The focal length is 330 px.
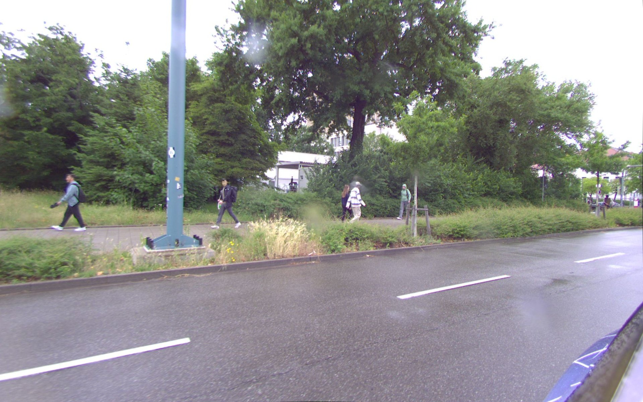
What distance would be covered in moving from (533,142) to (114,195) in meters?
27.9

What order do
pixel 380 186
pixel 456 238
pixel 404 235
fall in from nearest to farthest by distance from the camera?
pixel 404 235, pixel 456 238, pixel 380 186

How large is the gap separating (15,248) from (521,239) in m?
14.3

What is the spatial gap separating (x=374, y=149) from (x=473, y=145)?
38.3ft

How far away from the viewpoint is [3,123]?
19.5 metres

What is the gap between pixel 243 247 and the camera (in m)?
7.43

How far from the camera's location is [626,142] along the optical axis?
56.1 ft

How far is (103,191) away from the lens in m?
15.1

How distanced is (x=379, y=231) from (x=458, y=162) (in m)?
18.6

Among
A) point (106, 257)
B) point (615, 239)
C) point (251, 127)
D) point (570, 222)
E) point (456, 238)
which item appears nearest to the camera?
point (106, 257)

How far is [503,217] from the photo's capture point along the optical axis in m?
12.3

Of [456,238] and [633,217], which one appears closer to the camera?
[456,238]

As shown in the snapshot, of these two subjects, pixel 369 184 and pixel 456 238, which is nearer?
pixel 456 238

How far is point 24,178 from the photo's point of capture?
1856 cm

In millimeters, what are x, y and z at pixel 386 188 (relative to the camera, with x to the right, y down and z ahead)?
(3917, -455, 18635)

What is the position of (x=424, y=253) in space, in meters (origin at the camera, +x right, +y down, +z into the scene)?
(2.90, 1.47, 8.97)

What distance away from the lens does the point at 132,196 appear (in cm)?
1494

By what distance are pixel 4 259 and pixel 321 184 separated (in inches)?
483

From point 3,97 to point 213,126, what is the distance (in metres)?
12.3

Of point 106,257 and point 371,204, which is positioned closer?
point 106,257

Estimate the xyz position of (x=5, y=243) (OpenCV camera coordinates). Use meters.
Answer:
(-5.21, 0.74, 5.56)

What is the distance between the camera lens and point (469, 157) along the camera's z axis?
24.7m

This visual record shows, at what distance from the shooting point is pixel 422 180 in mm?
18489
